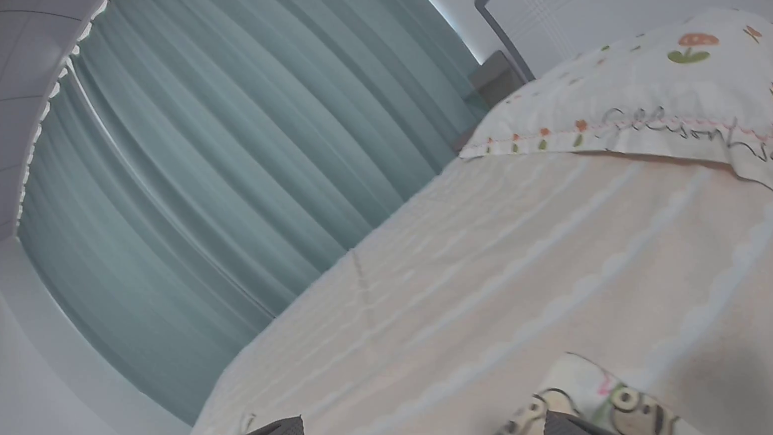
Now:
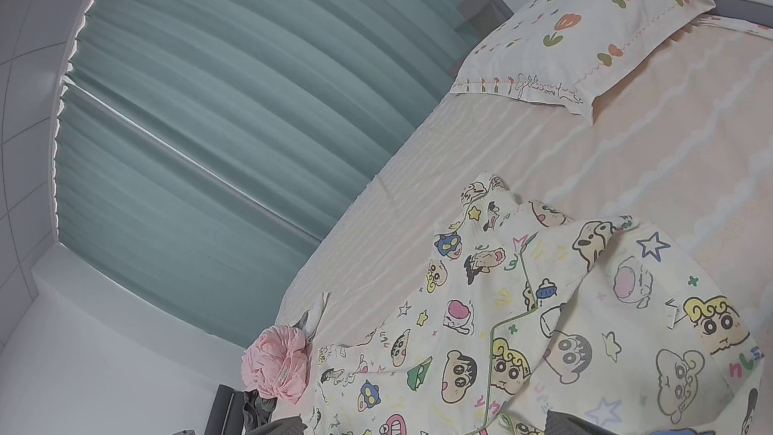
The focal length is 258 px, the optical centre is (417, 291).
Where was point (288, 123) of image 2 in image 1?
[262, 172]
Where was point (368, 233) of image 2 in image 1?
[322, 336]
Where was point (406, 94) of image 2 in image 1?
[402, 162]
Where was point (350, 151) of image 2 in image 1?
[328, 217]
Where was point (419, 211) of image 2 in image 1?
[414, 328]
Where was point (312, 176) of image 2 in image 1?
[279, 239]
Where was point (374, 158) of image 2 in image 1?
[355, 229]
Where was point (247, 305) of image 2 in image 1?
[184, 372]
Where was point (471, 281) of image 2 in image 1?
out of view
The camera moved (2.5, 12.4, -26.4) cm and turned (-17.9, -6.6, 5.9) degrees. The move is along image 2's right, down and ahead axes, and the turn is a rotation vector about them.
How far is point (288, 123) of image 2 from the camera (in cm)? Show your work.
Match in image 1: (262, 172)
Lens distortion: too large to triangulate
Depth ≈ 117.2 cm
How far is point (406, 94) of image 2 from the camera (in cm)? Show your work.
Match in image 1: (402, 162)
Lens distortion: too large to triangulate
Depth ≈ 116.9 cm
